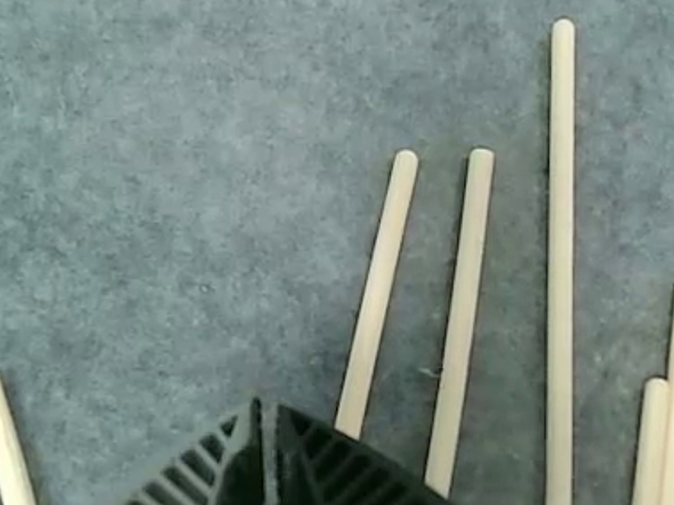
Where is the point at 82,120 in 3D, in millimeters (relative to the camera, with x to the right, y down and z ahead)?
(-55, -28, 174)

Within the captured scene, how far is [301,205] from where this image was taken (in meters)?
0.182

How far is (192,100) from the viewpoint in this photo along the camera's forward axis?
18.1cm

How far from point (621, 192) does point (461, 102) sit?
47 mm

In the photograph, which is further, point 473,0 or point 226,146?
point 473,0

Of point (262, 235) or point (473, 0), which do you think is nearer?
point (262, 235)

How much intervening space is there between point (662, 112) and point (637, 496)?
9.8cm

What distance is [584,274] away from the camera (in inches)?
7.76

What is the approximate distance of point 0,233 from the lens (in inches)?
6.50

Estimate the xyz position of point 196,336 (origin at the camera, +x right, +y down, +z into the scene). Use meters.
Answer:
(-0.030, 0.018, 0.171)

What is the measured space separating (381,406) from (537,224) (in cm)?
6.0

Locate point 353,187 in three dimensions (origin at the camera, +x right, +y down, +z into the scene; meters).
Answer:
(0.004, -0.015, 0.186)

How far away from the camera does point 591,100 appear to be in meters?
0.207

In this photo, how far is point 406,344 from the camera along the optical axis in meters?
0.182

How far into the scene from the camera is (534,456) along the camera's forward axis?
7.26 inches

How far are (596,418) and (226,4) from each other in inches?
5.12

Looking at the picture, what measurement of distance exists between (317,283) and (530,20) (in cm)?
8.9

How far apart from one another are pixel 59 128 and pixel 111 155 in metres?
0.012

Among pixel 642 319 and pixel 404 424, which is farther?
pixel 642 319

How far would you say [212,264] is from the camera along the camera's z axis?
175 mm

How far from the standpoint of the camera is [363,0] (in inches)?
7.75
